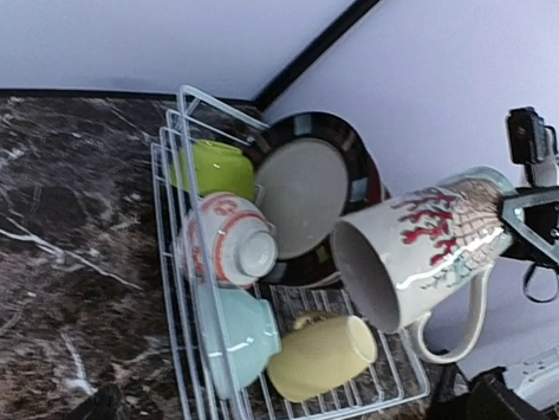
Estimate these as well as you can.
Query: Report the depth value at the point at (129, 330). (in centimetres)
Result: 36.7 cm
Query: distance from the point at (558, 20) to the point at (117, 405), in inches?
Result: 35.4 in
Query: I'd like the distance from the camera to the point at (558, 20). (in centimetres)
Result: 61.4 cm
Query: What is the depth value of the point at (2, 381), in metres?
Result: 0.249 m
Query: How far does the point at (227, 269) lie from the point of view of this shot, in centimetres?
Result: 39.2 cm
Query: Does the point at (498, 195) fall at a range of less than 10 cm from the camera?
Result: no
